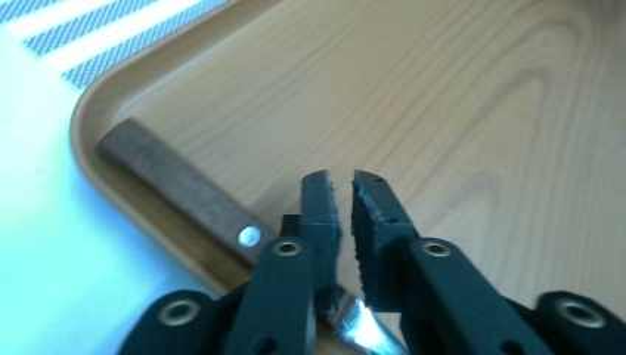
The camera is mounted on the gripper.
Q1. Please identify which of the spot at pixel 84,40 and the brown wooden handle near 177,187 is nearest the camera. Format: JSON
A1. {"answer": "brown wooden handle near 177,187"}

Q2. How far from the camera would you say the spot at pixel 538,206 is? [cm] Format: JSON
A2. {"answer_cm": 14.7}

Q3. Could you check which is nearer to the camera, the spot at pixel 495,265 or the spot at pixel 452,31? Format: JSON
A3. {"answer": "spot at pixel 495,265"}

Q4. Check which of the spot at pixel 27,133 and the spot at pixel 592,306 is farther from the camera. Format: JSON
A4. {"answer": "spot at pixel 27,133"}

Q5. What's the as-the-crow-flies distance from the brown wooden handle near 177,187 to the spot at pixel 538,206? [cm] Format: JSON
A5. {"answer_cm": 15.6}

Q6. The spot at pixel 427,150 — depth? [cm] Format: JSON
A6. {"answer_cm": 14.8}

